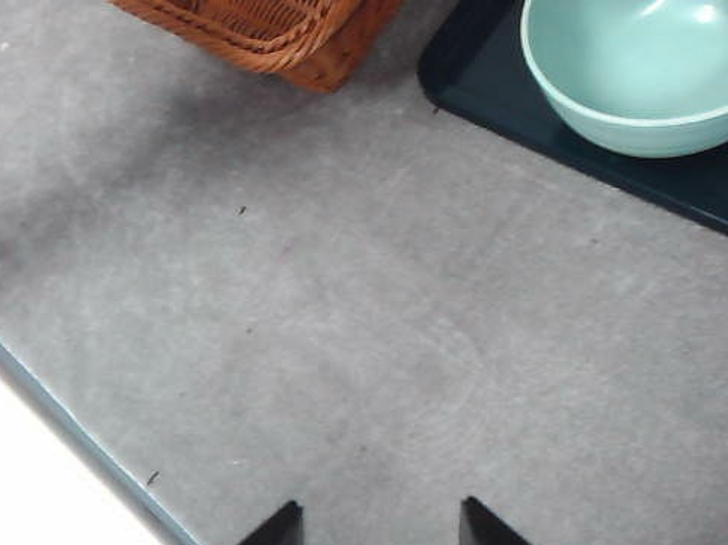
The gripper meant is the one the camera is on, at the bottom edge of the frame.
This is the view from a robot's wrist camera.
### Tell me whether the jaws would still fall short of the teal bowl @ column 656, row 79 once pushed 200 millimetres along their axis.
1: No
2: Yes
2

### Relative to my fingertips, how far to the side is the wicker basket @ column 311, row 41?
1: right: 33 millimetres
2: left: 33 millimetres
2

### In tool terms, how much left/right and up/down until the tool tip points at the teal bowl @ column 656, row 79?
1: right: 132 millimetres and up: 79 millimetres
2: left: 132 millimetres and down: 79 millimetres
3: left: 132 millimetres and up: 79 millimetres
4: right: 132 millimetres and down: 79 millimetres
1

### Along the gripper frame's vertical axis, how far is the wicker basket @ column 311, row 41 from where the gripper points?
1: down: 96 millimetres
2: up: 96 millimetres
2

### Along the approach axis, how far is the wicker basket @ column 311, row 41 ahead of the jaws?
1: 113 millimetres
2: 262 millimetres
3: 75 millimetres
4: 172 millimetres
2

